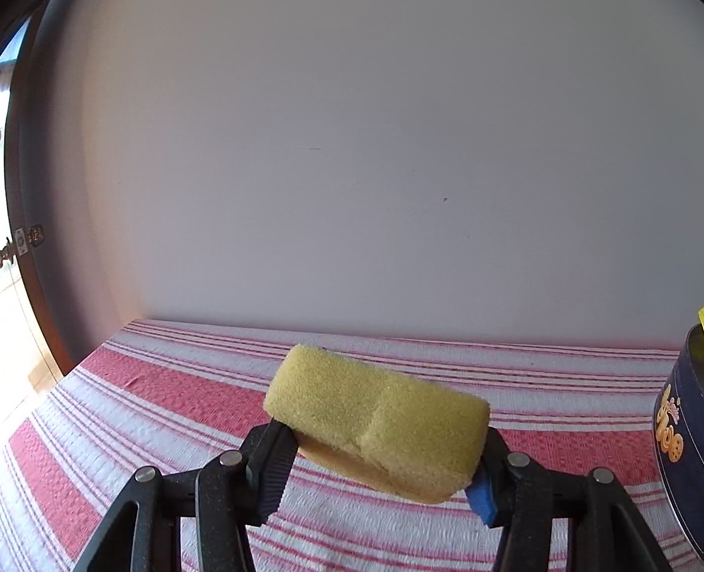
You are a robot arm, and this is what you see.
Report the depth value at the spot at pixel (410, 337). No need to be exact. 32 centimeters
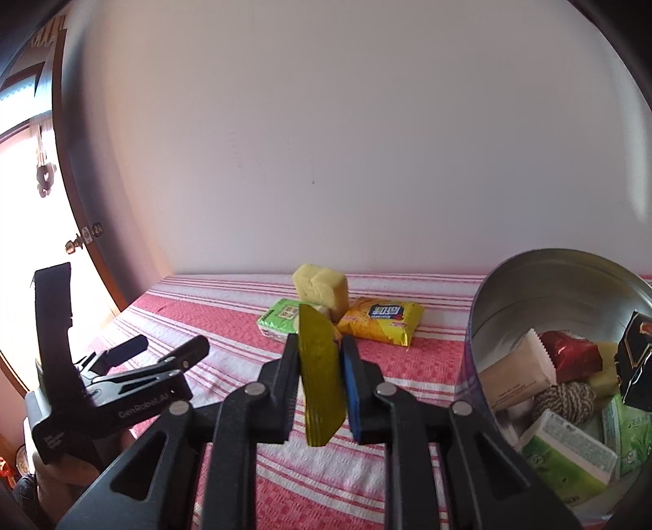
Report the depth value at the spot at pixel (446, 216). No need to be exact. 28 centimeters
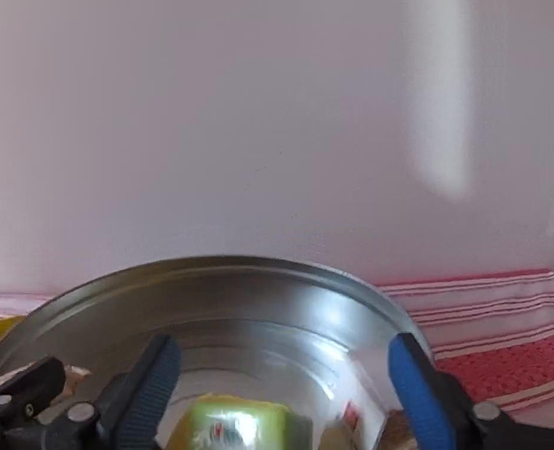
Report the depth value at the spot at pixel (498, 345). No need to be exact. 26 centimeters
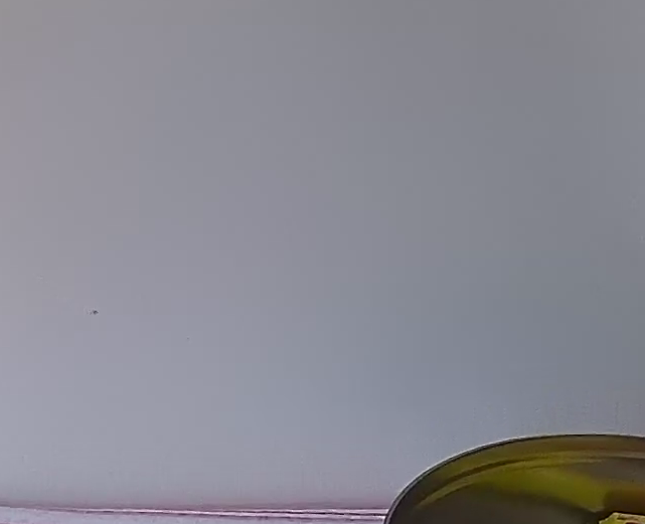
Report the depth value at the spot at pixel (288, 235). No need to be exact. 39 centimeters
